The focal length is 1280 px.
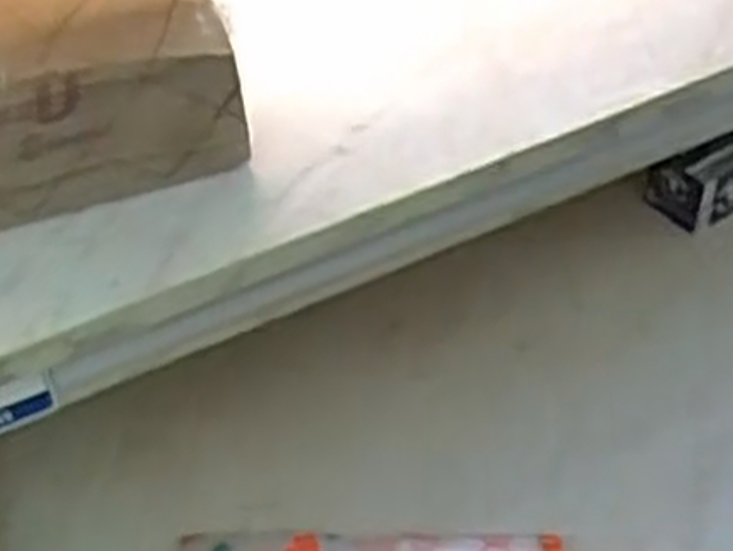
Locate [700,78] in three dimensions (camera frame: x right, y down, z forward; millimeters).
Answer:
(172, -102, 667)

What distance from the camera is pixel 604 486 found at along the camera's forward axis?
2.458 ft

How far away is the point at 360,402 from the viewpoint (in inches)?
29.70

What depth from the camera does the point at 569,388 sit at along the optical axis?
81.6 cm

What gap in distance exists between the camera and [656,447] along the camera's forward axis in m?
0.78

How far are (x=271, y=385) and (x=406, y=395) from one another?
84mm

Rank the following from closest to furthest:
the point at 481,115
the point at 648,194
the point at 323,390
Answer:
1. the point at 481,115
2. the point at 323,390
3. the point at 648,194

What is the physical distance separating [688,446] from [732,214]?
0.19m

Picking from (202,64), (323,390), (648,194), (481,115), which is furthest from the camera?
(648,194)

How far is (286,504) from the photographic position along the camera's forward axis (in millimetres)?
732

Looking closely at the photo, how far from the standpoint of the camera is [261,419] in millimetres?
733

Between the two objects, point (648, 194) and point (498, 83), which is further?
point (648, 194)

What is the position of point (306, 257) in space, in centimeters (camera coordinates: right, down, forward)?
(-2.8, -0.8, 60.8)

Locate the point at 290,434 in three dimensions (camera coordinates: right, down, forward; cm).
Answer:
(-4.4, 9.2, 73.7)

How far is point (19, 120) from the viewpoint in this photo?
53.2 cm

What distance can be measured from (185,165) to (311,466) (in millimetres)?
222

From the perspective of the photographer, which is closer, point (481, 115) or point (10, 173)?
point (10, 173)

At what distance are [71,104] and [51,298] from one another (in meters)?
0.09

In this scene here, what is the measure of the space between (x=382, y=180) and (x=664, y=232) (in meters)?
0.33

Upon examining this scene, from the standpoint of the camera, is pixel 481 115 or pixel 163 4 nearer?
pixel 163 4

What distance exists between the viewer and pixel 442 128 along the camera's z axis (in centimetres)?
62.4

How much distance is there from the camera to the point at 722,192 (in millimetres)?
877

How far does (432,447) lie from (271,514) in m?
0.10
